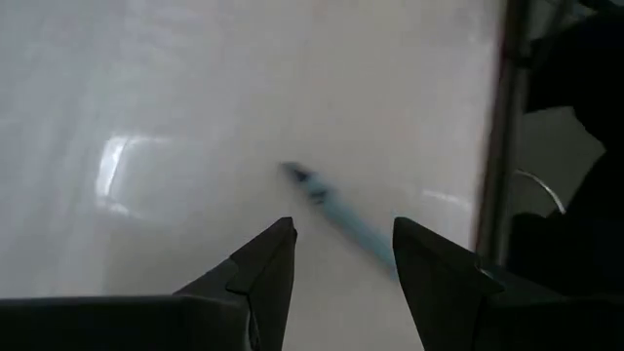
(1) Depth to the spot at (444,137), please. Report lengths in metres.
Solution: 0.158 m.
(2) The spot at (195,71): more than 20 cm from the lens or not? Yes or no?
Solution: No.
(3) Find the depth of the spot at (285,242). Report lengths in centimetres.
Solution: 8.7 cm.
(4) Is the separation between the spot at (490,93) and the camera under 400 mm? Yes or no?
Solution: Yes.
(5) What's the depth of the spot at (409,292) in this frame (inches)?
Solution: 3.6 in.
